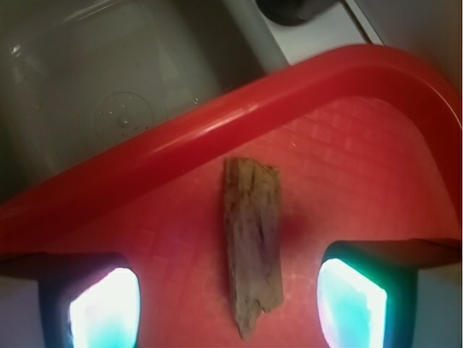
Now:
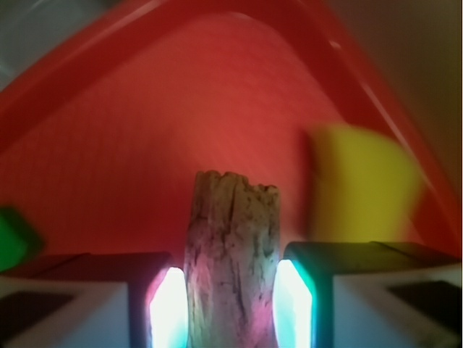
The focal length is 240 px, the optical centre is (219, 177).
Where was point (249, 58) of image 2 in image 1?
[392, 155]
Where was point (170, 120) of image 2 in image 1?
[310, 212]
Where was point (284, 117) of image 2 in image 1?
[417, 222]
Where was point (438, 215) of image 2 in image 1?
out of view
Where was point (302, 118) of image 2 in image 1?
[431, 225]
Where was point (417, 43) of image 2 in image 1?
out of view
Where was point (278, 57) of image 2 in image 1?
[418, 159]
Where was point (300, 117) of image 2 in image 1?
[430, 223]
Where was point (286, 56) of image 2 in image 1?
[424, 158]
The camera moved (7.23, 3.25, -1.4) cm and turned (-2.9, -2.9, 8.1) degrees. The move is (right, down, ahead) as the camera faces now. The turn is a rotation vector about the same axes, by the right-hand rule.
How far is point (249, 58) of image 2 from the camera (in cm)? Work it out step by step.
Match in image 1: (392, 155)
Lens distortion: too large to triangulate
Depth: about 12.0 cm
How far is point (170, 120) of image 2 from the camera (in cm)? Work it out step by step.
Match in image 1: (310, 212)
Lens distortion: small
With the camera's turn undone = (310, 212) rotated by (2.9, 2.9, -8.1) degrees = (327, 186)
Parallax in x = 327 - 170 = 157 px
Pixels from centre = 327 - 219 = 108 px
Depth = (focal length * move right - pixels from centre * move ahead) / parallax = (240 * 7.23 - 108 * (-1.4)) / 157 = (1735.2 - (-151.2)) / 157 = 1886.4 / 157 = 12.0 cm
